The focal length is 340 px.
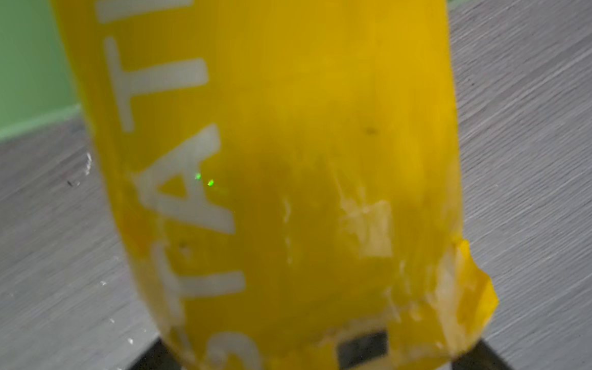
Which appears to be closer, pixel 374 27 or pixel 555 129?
pixel 374 27

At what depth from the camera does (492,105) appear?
210 millimetres

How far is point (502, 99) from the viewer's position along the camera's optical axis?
0.688 feet

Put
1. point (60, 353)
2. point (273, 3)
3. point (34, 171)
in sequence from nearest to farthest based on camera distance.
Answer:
point (273, 3)
point (34, 171)
point (60, 353)

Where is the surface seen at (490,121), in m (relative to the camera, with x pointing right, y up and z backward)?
(0.127, 0.039, -0.213)

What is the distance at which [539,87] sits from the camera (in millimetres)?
208

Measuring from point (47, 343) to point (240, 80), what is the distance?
261mm

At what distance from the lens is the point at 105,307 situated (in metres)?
0.236

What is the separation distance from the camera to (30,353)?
0.793 feet

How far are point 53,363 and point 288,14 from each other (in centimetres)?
27.7

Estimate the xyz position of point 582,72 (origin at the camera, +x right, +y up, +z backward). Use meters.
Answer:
(0.189, 0.069, -0.206)

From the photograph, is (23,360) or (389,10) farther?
(23,360)

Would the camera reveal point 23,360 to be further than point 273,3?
Yes

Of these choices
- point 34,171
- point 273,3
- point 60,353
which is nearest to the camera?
point 273,3

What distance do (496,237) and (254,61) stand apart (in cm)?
23.6

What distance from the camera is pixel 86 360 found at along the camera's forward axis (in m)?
0.244

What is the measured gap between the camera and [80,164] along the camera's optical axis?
213 mm

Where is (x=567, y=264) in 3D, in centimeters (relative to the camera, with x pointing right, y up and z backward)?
(19.7, -5.4, -23.9)

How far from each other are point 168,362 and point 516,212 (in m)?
0.231

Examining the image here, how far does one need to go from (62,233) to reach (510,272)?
11.64 inches

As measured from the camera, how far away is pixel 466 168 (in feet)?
0.721

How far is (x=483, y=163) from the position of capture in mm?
219
